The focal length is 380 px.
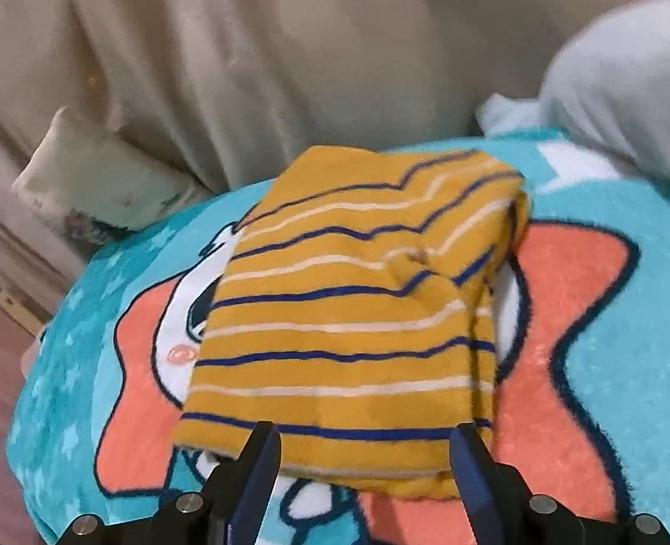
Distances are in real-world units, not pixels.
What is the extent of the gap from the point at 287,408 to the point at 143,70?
0.471 m

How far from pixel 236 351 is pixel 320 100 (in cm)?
32.7

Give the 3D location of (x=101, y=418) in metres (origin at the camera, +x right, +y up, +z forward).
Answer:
(-0.267, -0.151, 0.340)

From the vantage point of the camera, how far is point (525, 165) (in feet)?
0.991

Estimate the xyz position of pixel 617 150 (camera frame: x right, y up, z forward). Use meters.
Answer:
(0.229, 0.113, 0.237)

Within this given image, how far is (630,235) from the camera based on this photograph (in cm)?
20.5

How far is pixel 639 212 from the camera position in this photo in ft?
0.694

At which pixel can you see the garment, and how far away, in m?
(359, 301), 0.208 m

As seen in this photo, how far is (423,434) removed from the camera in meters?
0.147

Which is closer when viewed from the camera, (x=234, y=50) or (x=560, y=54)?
(x=560, y=54)

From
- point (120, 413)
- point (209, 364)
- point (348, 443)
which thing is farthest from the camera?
point (120, 413)

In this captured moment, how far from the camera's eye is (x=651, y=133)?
188 mm

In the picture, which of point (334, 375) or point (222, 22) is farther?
point (222, 22)

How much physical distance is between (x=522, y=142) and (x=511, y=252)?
0.149 meters

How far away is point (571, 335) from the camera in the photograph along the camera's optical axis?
18.8cm

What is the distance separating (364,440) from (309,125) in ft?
1.331

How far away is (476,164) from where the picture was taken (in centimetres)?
25.1

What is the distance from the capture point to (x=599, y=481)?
0.427 feet
